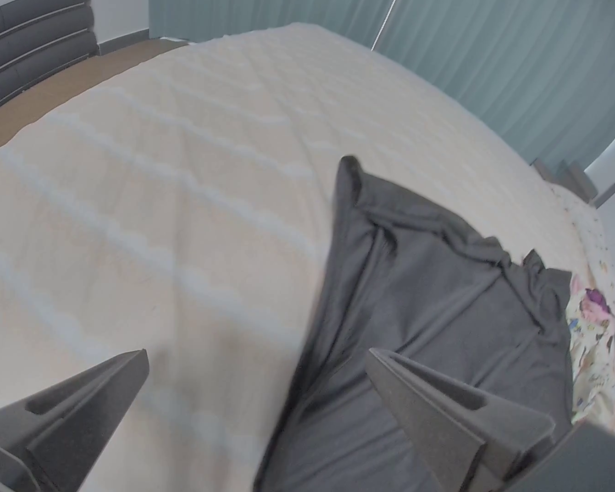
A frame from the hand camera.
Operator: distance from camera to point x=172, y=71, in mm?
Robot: 275
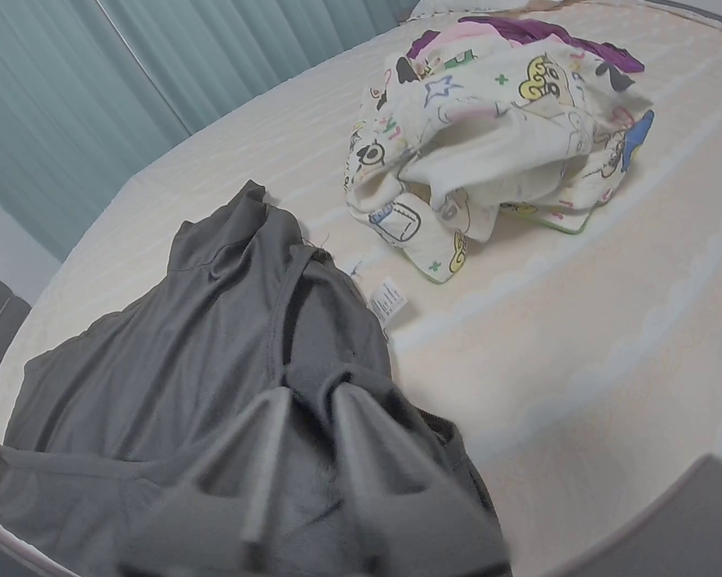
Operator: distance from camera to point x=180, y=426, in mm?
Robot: 172
